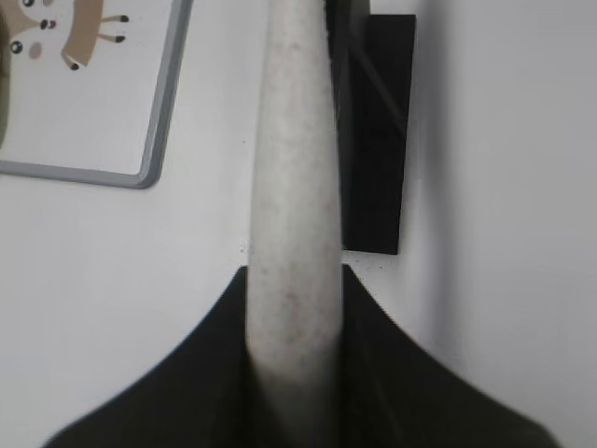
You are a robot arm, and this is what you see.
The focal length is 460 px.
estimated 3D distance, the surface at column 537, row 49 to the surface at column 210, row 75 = 21 centimeters
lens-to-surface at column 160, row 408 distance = 6 centimeters
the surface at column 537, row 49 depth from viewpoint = 28 centimeters
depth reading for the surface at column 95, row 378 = 30 centimeters
